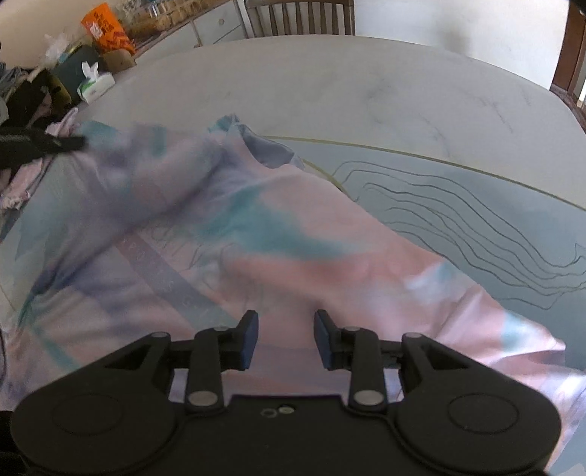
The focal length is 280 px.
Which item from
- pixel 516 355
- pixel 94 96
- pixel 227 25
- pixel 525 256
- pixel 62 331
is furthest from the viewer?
pixel 227 25

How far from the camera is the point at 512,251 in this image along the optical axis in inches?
6.64

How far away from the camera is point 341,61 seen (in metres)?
0.335

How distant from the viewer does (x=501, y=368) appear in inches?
5.14

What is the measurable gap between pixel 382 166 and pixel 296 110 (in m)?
0.121

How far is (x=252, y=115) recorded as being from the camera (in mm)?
295

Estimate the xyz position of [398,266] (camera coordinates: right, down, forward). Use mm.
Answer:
(63, 16, 160)

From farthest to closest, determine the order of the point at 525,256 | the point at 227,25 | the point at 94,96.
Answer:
the point at 227,25, the point at 94,96, the point at 525,256

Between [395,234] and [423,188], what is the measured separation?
6.4cm

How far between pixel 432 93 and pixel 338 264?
10.05 inches

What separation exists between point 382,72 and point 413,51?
105 mm

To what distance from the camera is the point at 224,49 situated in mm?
439

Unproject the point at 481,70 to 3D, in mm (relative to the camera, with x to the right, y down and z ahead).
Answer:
(284, -257, 298)

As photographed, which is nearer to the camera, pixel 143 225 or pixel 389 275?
pixel 389 275

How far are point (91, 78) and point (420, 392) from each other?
784 millimetres

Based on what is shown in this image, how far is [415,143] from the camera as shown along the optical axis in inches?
9.25

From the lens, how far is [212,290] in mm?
190

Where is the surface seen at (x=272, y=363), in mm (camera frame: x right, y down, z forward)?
(-12, 76, 160)

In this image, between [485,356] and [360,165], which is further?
[360,165]

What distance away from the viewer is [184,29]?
26.48 inches

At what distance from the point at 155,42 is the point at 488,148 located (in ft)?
2.754

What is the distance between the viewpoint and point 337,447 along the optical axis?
4.2cm
